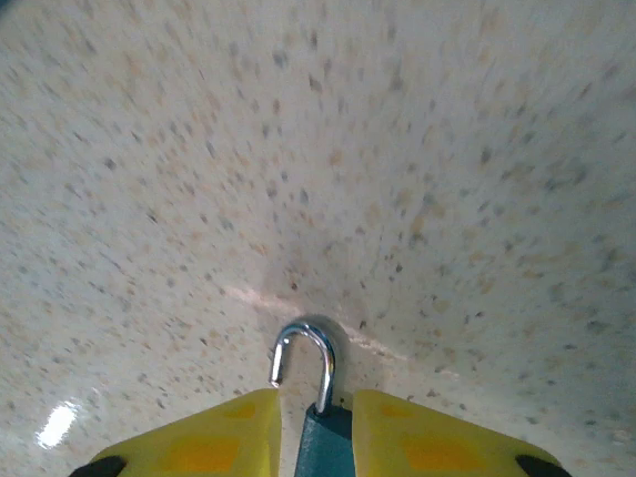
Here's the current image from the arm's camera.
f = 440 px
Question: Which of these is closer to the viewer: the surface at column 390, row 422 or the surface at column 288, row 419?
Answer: It looks like the surface at column 390, row 422 is nearer.

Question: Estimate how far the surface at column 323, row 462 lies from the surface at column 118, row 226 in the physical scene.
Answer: roughly 10.1 cm

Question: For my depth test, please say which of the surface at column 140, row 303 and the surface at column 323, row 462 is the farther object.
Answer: My answer is the surface at column 140, row 303.

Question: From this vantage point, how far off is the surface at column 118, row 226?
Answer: It's 14.8 cm away.

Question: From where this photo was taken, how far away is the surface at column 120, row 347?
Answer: Its depth is about 15.9 cm.

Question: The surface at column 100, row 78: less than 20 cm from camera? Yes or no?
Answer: Yes

